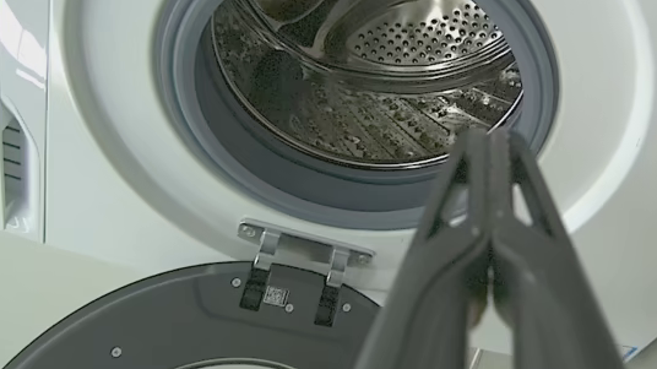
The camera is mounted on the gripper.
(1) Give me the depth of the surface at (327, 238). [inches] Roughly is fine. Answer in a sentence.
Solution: In camera coordinates, the surface at (327, 238) has a depth of 27 in.
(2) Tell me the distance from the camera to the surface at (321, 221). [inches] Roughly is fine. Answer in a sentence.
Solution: The range from the camera to the surface at (321, 221) is 26 in.
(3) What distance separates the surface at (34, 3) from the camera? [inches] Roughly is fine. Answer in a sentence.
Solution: The estimated depth of the surface at (34, 3) from the camera is 20 in.
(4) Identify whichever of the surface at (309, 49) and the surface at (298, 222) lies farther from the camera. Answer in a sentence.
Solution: Of the surface at (309, 49) and the surface at (298, 222), the one with the larger depth is the surface at (309, 49).
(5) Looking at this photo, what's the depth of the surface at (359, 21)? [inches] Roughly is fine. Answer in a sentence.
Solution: Looking through the camera, the surface at (359, 21) is about 35 in away.
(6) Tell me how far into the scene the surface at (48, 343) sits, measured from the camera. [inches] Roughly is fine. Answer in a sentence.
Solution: The depth of the surface at (48, 343) is 24 in.
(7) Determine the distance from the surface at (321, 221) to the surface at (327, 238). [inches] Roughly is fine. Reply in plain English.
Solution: Straight-line distance, the surface at (321, 221) to the surface at (327, 238): 1 in.
